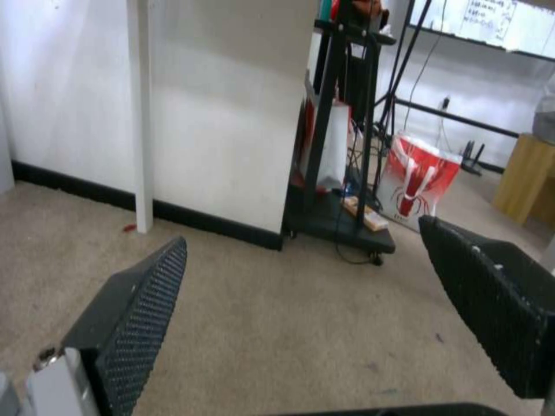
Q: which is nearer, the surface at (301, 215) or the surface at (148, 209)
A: surface at (148, 209)
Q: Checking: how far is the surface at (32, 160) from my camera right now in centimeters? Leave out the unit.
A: 88.9
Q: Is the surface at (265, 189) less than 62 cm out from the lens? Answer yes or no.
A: no
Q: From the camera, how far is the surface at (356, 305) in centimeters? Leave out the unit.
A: 81.8
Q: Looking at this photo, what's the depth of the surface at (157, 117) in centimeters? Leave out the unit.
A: 81.6
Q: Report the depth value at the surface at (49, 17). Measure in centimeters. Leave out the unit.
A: 74.8
